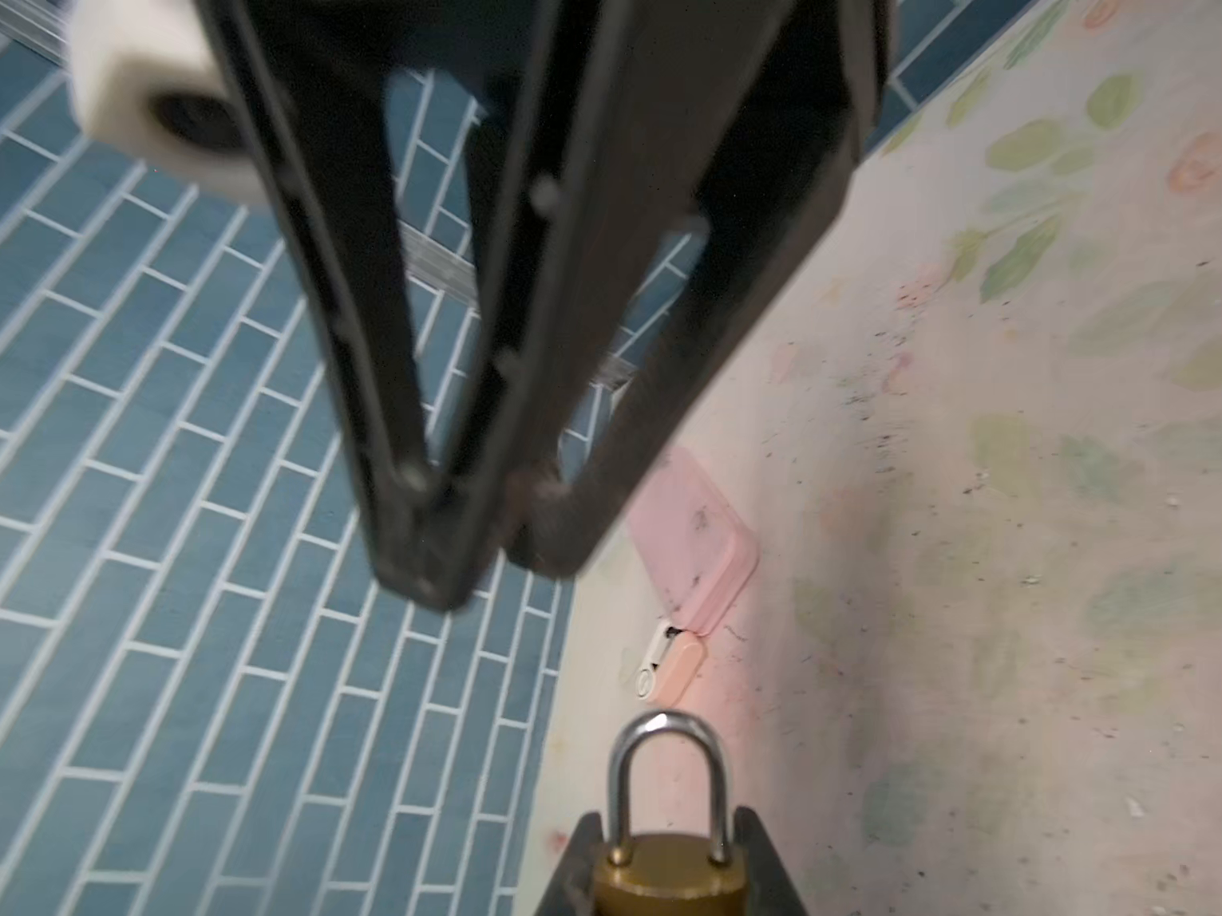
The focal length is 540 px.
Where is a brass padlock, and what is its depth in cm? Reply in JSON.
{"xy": [671, 882], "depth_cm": 7.2}
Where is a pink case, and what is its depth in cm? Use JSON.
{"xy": [693, 540], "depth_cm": 43.7}
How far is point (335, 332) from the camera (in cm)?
6.7
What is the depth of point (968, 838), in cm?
23.8
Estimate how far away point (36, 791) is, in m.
0.398
